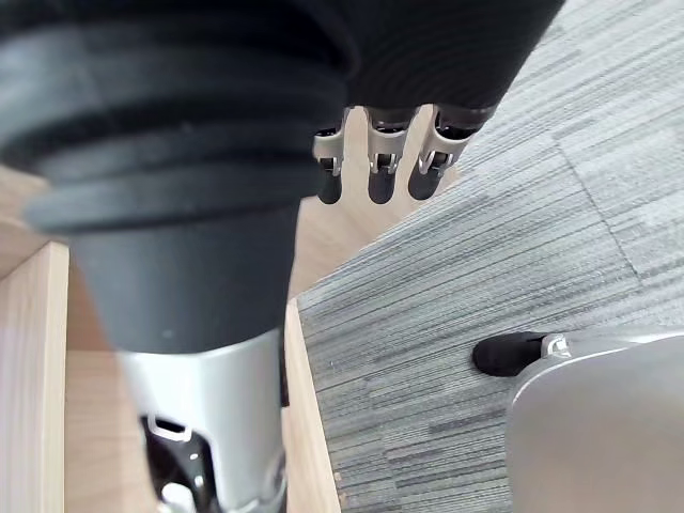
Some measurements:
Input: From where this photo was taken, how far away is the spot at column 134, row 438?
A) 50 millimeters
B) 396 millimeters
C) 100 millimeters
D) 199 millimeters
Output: B
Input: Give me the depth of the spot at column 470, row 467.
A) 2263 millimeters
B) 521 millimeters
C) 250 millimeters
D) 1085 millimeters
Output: B
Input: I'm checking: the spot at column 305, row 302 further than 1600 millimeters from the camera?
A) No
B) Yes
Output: A
